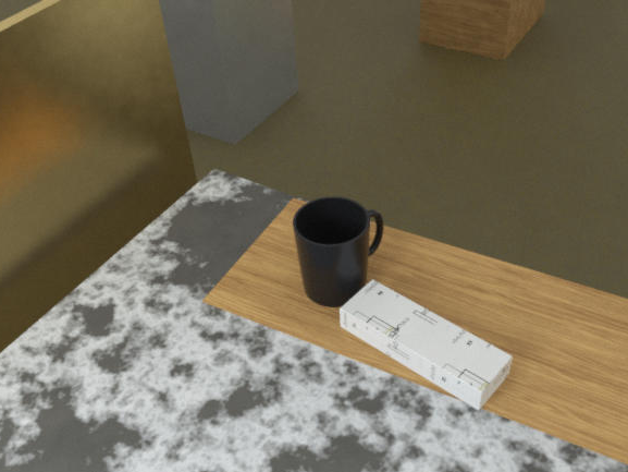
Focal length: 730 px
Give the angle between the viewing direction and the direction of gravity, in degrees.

49 deg

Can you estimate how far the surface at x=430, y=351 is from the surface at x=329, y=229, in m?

0.221 metres

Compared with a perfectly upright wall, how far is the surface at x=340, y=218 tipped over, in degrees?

2 deg

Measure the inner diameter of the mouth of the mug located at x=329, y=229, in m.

0.088 metres

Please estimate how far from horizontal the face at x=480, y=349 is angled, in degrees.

0 deg

